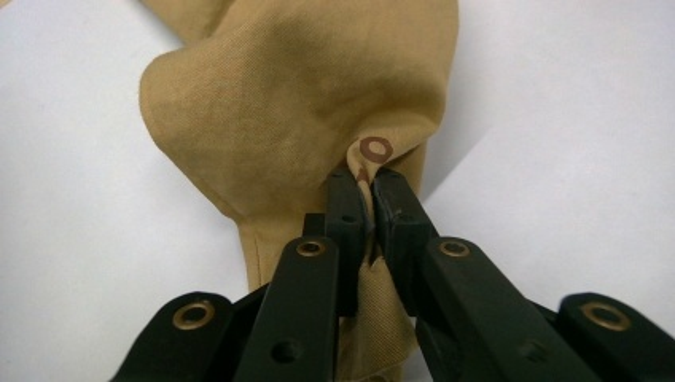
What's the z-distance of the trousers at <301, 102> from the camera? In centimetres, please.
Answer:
10.4 centimetres
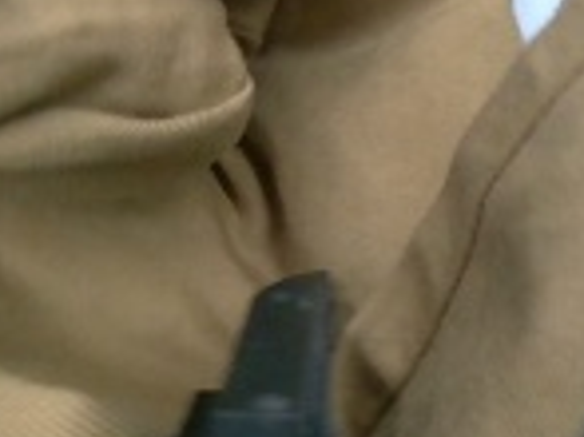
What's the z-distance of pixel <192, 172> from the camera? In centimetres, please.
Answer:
11.3 centimetres
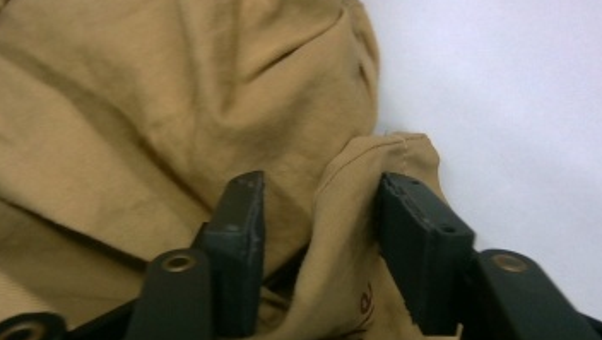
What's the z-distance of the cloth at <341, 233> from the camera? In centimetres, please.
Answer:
8.6 centimetres
